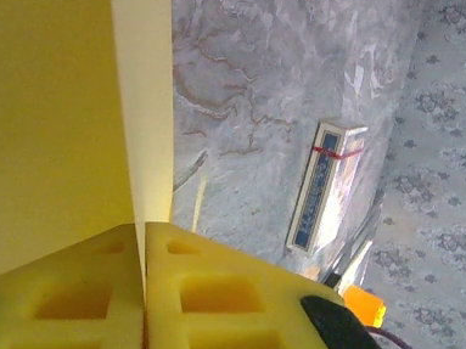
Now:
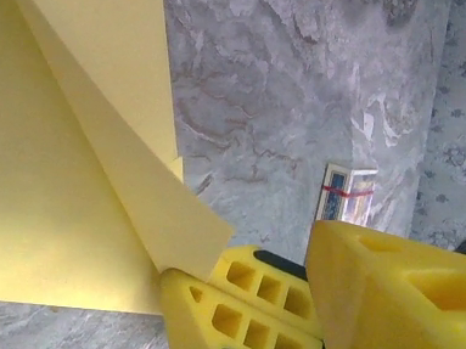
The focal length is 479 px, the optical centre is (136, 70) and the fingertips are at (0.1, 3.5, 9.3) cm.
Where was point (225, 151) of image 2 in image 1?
[222, 122]
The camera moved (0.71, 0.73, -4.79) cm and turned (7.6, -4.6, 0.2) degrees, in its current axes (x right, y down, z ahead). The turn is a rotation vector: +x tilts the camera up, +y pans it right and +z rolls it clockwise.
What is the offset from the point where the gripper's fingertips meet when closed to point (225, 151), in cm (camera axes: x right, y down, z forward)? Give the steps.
Match in image 1: (222, 122)
Lens distortion: small
Without the rotation = (222, 122) rotated by (-7.6, 4.6, -0.2) degrees = (265, 189)
Disparity in x = 265 - 225 = 40 px
Pixels from centre = 265 - 136 = 129 px
Depth = (focal length * move right - pixels from centre * move ahead) / disparity = (479 * 0.71 - 129 * (-4.79)) / 40 = (340.09 - (-617.91)) / 40 = 958 / 40 = 23.9 cm
Right of the camera = (x - centre x) * depth / focal length = (225 - 136) * 23.9 / 479 = 4.4 cm
Down from the camera = (y - centre y) * depth / focal length = (151 - 70) * 23.9 / 479 = 4.0 cm
Offset = (right, down, depth) - fingertips = (4.4, 4.0, 23.9) - (0.1, 3.5, 9.3) = (4.3, 0.5, 14.6) cm
Is that point where the fingertips would close? no
